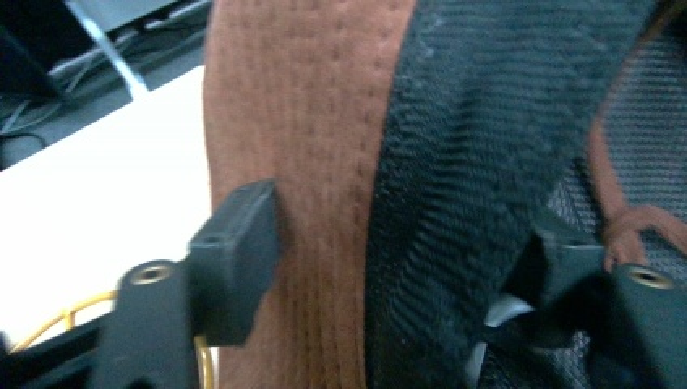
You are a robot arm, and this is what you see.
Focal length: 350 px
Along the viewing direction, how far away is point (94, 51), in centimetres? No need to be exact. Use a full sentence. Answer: Seen from the camera, point (94, 51) lies at a depth of 168 cm.
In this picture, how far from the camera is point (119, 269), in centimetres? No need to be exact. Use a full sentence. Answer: The z-distance from the camera to point (119, 269) is 26 cm.
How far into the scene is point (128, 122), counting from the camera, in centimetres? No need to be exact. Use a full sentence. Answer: Point (128, 122) sits 37 cm from the camera.
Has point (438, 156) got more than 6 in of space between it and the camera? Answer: no
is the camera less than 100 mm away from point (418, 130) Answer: yes
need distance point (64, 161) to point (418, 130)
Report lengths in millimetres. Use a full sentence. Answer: The vector from point (64, 161) to point (418, 130) has a length of 401 mm.
